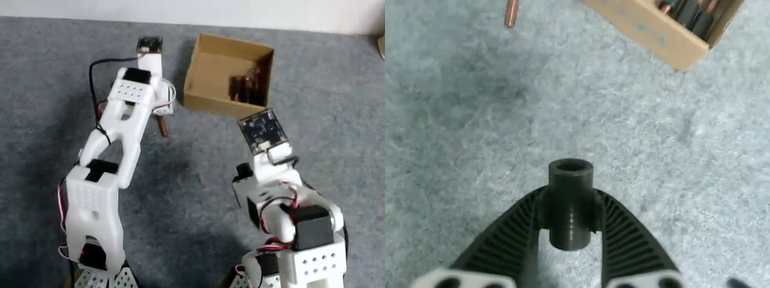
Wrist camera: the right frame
Is it the case that point [495, 96] lies farther from the camera than the sleeve at pixel [570, 180]? (Y/N)
Answer:
Y
Compute the depth of point [465, 37] in camera coordinates. A rough figure will do.
Answer:
About 10in
From where this photo was taken, how far away is point [648, 209]? A rough figure will do.
Answer:
About 10in
What distance separates point [628, 95] from the camera? A rough figure will do.
Answer:
About 11in
Which one is farther, camera-wise: point [582, 223] or point [533, 112]?
Answer:
Point [533, 112]
Would you say point [601, 29] sits under 7.9in away from the camera? (Y/N)
Answer:
N
How far is point [533, 112] away from the sleeve at pixel [570, 180]? A rough figure will do.
Answer:
About 6in
